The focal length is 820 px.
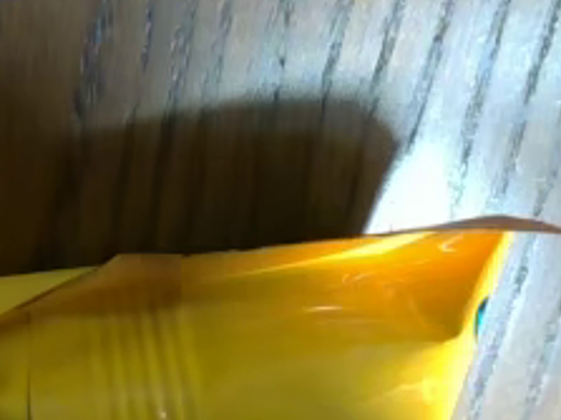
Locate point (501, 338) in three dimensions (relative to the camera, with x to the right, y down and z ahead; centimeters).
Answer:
(2.8, 1.6, 10.8)

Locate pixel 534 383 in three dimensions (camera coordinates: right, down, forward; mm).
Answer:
(33, 23, 112)

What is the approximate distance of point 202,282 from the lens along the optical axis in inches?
2.89

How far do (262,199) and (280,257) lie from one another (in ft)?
0.05

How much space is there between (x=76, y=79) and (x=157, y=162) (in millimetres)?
12

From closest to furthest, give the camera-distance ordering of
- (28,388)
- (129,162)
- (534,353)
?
(28,388) < (129,162) < (534,353)

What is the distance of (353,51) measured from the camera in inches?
3.52

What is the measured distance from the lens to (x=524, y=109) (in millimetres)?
99

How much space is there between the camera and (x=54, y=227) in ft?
0.28

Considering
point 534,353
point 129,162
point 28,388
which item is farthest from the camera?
point 534,353

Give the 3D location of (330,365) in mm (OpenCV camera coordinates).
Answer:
(4, 13, 68)

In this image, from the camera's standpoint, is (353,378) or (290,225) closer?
(353,378)

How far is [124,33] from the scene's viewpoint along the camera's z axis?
81 mm

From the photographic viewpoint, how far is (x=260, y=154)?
9.0cm

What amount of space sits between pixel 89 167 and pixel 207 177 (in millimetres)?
13

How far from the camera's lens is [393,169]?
9.5 cm

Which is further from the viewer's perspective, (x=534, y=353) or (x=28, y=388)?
(x=534, y=353)

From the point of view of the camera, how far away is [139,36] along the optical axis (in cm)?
8.2

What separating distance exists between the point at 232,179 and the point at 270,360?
0.089ft

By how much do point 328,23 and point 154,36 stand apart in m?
0.02

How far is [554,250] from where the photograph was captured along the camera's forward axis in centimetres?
10.6
